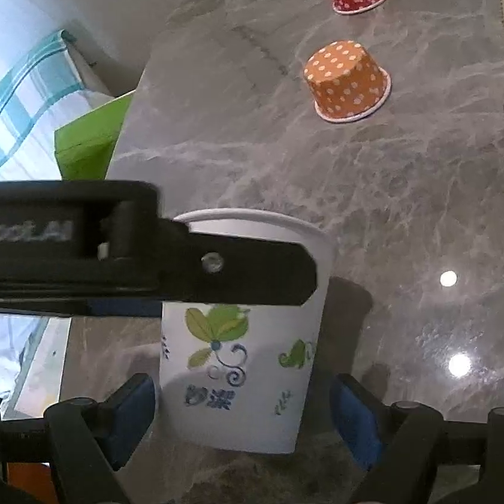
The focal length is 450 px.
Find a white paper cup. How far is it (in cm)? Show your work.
Pixel: (235, 365)
Endpoints: (162, 318), (316, 341)
Apparent size = sqrt((316 - 162)^2 + (341 - 318)^2) = 156 px
Physical size ≈ 4.7 cm
Distance = focal length * physical size / apparent size = 450 * 4.7 / 156 = 13.6 cm
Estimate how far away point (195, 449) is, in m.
0.197
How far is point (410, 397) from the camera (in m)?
0.154
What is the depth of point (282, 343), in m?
0.128
